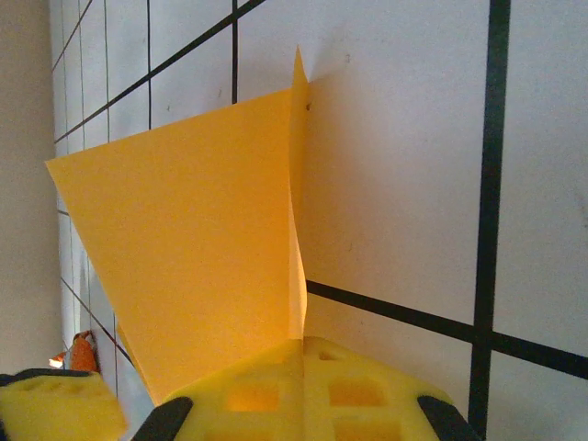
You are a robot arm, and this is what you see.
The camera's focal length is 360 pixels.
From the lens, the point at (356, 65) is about 0.098 m away.
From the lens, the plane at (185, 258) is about 0.134 m away.
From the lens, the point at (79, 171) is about 0.140 m away.
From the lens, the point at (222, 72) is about 0.153 m away.
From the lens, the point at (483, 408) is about 0.076 m away.
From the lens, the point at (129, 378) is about 0.284 m away.
